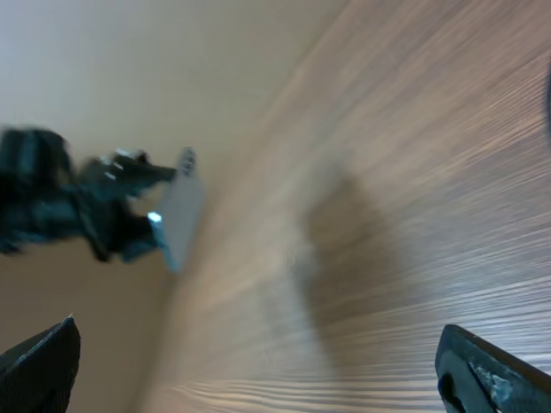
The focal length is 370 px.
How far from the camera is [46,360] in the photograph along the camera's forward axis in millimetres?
78

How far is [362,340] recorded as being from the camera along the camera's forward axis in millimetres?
282

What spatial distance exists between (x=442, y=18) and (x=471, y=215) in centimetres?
19.3

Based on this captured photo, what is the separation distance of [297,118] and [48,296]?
0.699m

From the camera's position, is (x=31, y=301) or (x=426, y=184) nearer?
(x=426, y=184)

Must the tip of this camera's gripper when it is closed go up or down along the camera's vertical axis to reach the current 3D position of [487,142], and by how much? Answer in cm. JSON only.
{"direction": "up", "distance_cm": 7.5}

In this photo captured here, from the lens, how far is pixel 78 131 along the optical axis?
85.9 centimetres

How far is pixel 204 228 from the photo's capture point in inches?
34.50

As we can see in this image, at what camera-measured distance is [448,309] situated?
0.741 ft

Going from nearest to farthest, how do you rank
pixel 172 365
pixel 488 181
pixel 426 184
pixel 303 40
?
pixel 488 181 < pixel 426 184 < pixel 303 40 < pixel 172 365

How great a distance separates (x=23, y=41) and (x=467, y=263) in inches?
31.14

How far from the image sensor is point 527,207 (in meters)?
0.204

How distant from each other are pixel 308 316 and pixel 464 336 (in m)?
0.283

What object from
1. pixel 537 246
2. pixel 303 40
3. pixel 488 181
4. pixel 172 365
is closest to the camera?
pixel 537 246

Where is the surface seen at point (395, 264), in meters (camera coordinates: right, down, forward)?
(0.088, 0.043, 0.277)

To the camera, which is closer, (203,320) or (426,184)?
(426,184)

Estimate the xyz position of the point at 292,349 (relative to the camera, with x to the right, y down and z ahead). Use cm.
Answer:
(1.6, 13.9, 36.4)

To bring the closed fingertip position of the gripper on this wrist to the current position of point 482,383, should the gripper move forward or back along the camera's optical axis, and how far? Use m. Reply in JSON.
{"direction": "back", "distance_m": 0.017}

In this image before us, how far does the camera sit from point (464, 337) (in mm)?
86

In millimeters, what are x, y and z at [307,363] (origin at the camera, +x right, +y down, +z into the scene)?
(28, 140, 335)

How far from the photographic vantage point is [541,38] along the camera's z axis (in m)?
0.231

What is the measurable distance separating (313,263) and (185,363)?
40.8cm

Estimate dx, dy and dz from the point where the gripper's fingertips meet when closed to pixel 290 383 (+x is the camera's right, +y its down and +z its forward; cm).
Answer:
(1.9, 13.0, 25.1)

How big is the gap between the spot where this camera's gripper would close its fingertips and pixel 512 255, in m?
0.169

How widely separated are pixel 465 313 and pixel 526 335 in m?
0.035

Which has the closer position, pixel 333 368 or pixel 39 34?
pixel 333 368

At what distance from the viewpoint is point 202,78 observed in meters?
0.693
